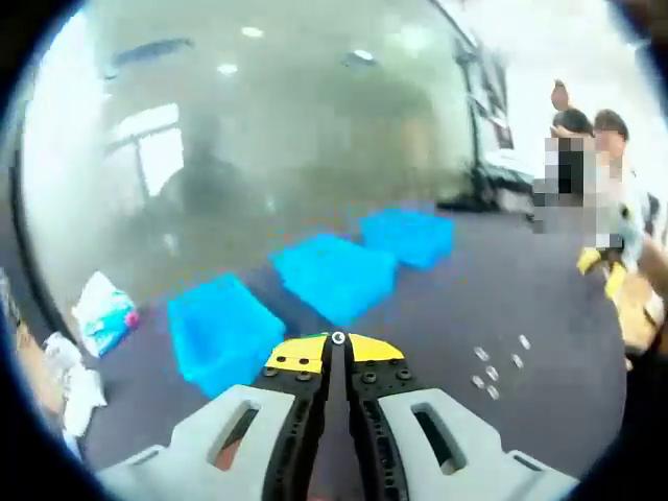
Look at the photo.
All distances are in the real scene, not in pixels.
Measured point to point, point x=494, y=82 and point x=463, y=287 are 79.1 cm apart.
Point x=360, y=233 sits 57.9 cm from the camera.
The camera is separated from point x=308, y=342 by 9.2 cm.
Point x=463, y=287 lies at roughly 30.2 cm from the camera.
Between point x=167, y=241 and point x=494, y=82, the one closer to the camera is point x=167, y=241.
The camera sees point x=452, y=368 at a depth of 18.0 cm.
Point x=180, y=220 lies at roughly 35.3 cm from the camera.
